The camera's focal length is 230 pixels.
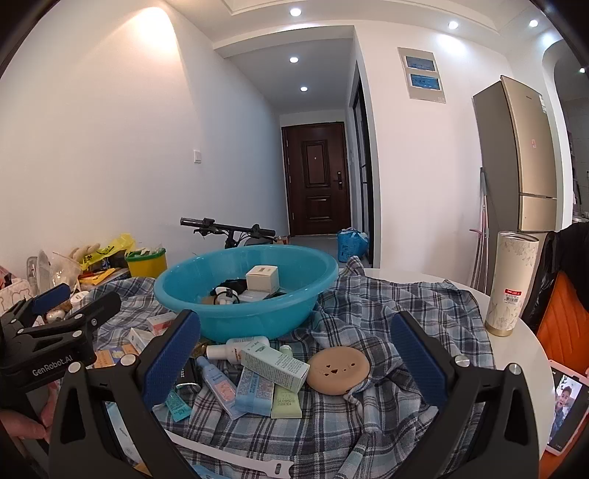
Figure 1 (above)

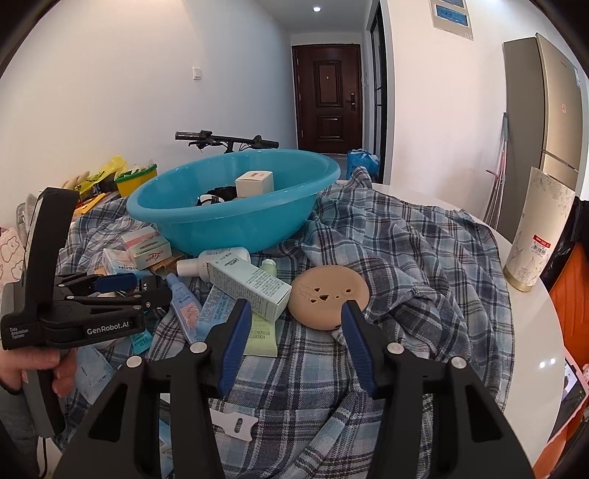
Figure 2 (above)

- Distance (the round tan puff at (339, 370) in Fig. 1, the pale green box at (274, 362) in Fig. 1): 7.9 centimetres
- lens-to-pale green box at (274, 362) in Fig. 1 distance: 22.8 centimetres
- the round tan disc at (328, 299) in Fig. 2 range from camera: 20.7 centimetres
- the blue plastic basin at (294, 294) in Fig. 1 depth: 28.6 centimetres
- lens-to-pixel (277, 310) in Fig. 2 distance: 18.6 centimetres
